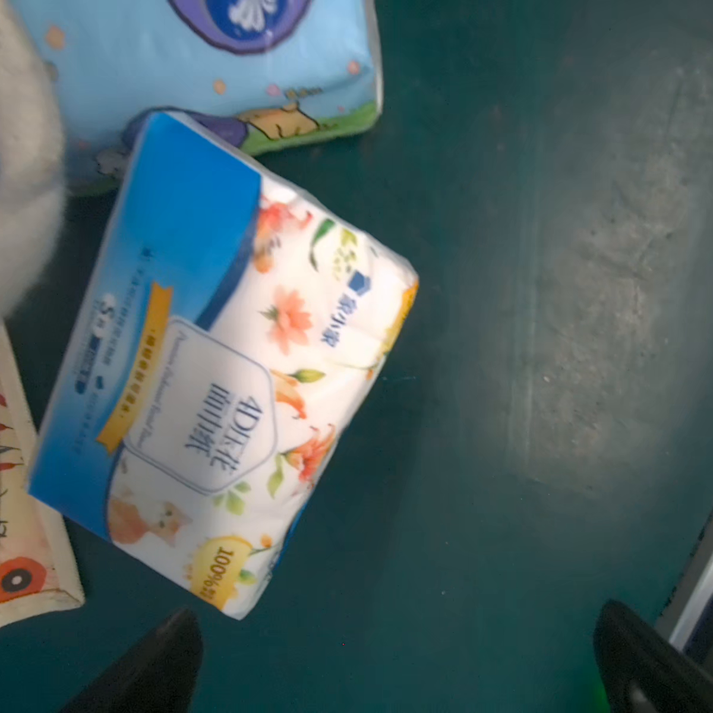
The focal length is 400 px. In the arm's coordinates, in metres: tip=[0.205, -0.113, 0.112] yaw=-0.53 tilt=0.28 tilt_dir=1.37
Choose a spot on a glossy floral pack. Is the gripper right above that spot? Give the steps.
Glossy floral pack: pixel (245, 308)
Spot straight below the gripper: (416, 441)
Error right in the image ≈ -0.042 m
Error up in the image ≈ 0.064 m
Image right, in the arm's axes = (cos(yaw), sin(yaw)) = (cos(-0.53), sin(-0.53)) = (0.863, -0.506)
Image up, in the arm's axes = (-sin(yaw), cos(yaw)) = (0.506, 0.863)
Move = error right × image right + error up × image up = -0.042 × (0.863, -0.506) + 0.064 × (0.506, 0.863) = (-0.004, 0.076) m
New position = tip + move = (0.205, -0.113) + (-0.004, 0.076) = (0.201, -0.037) m
Distance to move = √((-0.004)² + 0.076²) = 0.076 m
Lined up (within 0.02 m)? 0.076 ≥ 0.02, so no
